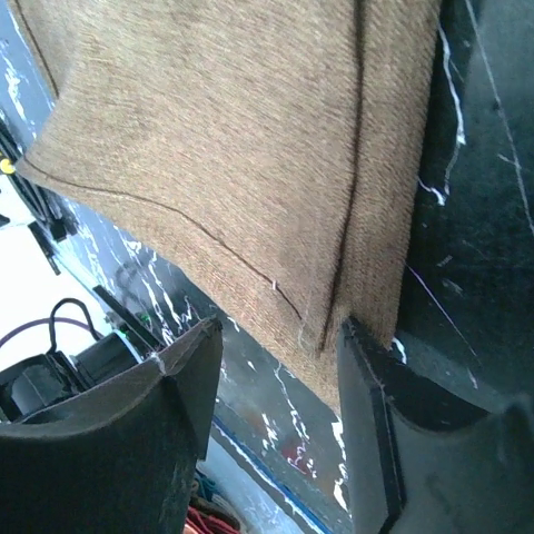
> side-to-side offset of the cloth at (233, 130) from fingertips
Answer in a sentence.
The TCP must translate sideways to align with the cloth at (233, 130), by 0.012 m left.
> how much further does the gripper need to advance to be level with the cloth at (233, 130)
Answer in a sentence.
The approach-axis offset between the TCP and the cloth at (233, 130) is 0.046 m.
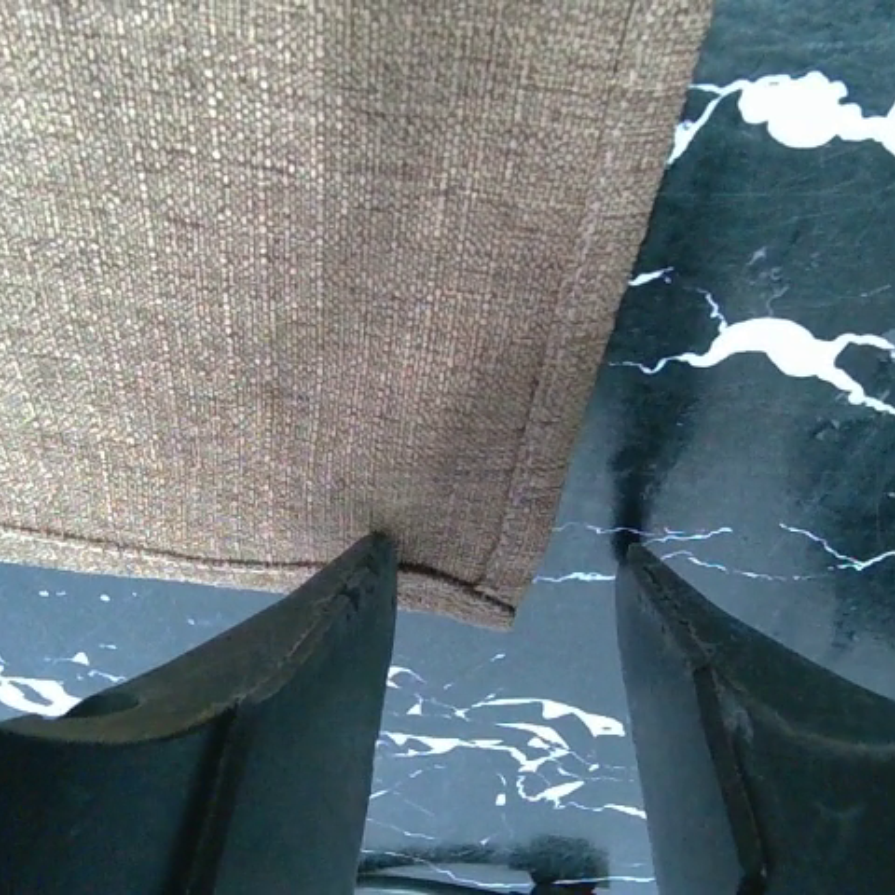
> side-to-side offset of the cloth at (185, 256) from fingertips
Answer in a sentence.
The TCP must translate sideways to align with the cloth at (185, 256), by 0.044 m left.
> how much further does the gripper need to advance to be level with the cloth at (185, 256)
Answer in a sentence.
The approach-axis offset between the TCP and the cloth at (185, 256) is 0.012 m.
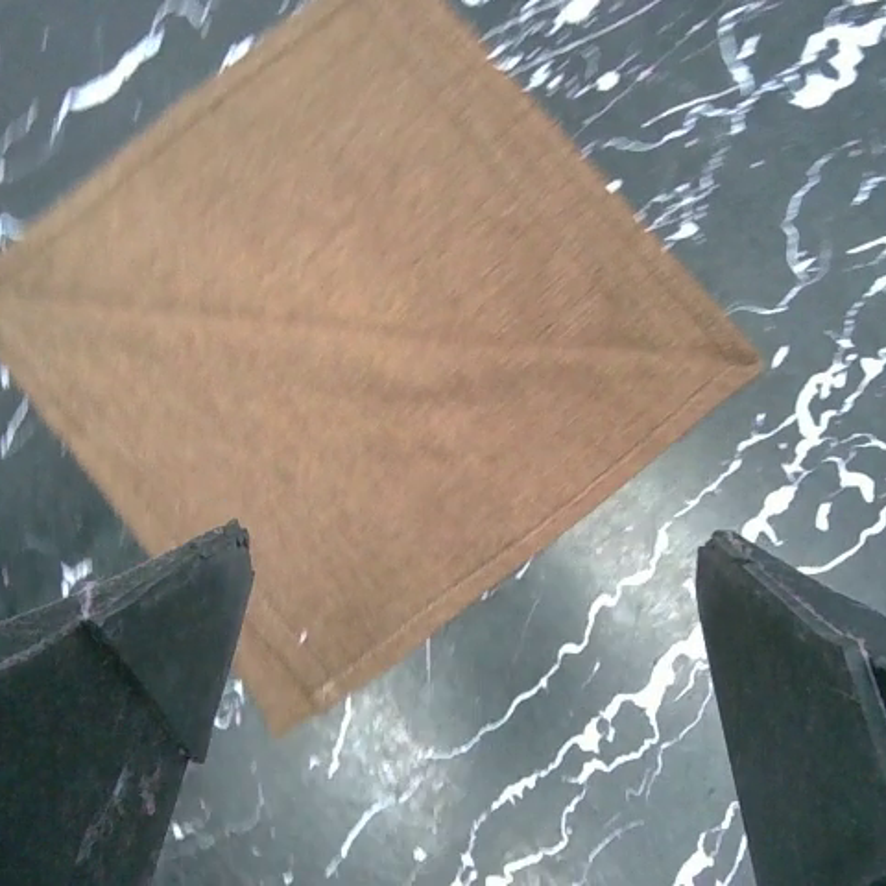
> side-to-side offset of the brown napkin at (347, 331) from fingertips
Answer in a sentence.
The TCP must translate sideways to align with the brown napkin at (347, 331), by 0.058 m left.
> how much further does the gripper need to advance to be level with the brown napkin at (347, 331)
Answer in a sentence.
The approach-axis offset between the TCP and the brown napkin at (347, 331) is 0.173 m.
